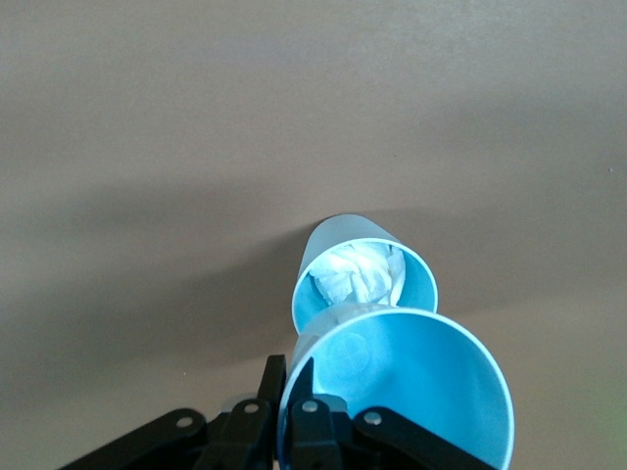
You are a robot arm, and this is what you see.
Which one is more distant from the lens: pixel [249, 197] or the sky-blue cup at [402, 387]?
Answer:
Pixel [249, 197], I'd say.
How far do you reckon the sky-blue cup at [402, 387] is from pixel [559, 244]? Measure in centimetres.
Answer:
It comes to 17.5 cm.
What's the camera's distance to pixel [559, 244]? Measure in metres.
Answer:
About 0.274 m.
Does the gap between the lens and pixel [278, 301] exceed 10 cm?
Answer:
Yes.
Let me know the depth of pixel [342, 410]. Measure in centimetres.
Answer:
It's roughly 12.5 cm from the lens.
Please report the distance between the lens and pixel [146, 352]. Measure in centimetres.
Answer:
Roughly 28.3 cm.
